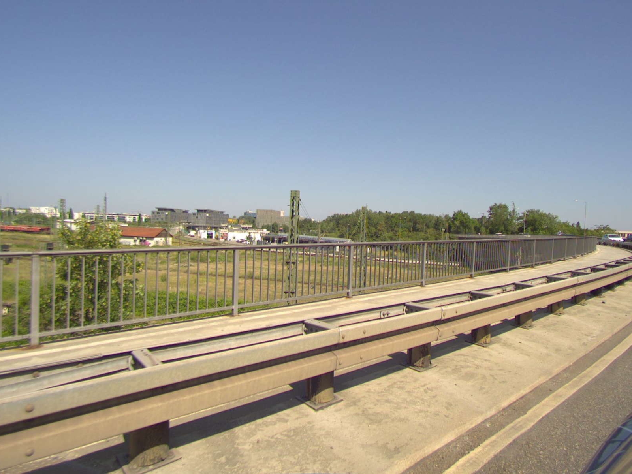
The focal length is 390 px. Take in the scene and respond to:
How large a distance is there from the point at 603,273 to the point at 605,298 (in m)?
1.13

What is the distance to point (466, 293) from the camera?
7.94 meters

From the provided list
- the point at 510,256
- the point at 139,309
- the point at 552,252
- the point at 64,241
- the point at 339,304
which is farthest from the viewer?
the point at 339,304

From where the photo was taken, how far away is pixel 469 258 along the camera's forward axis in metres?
10.1

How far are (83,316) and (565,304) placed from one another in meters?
19.0

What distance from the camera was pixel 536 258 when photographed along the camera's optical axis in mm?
13548

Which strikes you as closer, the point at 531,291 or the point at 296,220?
the point at 531,291

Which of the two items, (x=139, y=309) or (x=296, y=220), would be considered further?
(x=139, y=309)

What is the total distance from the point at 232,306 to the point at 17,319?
23.4 m

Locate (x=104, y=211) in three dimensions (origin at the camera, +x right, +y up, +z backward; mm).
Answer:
(-24607, 2859, -45670)

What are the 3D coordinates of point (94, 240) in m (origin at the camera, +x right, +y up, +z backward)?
(-9.93, -0.14, -17.56)

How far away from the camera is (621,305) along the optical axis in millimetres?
7359

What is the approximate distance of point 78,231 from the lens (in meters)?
16.9

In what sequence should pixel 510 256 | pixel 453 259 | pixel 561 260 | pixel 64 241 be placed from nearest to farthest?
pixel 453 259 < pixel 510 256 < pixel 561 260 < pixel 64 241

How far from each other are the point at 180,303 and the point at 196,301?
1640mm

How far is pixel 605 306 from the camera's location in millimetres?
7220

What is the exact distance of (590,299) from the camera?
777 centimetres

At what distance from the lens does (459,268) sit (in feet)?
32.9

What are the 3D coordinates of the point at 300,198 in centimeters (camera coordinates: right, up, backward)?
(-76, 189, -2005)

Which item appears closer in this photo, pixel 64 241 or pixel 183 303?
pixel 64 241

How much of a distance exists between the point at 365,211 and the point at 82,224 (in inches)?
950

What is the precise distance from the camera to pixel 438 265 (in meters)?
9.07

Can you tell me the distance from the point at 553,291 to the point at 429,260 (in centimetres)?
327
